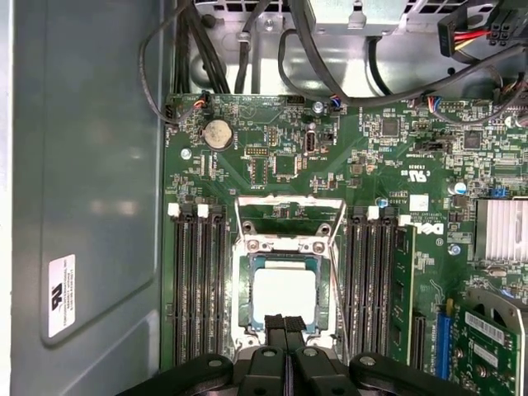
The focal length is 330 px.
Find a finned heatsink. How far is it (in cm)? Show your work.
Position in the image: (501, 219)
Edge pixels: (501, 200), (501, 259)
Span in pixels = 259 − 200 = 59 px
True span ≈ 4.1 cm
Depth = focal length × true span / span in pixels = 330 × 4.1 / 59 = 22.9 cm
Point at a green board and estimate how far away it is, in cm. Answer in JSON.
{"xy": [369, 156], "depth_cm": 23.3}
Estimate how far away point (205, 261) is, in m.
0.237
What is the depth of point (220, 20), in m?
0.250
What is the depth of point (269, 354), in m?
0.110
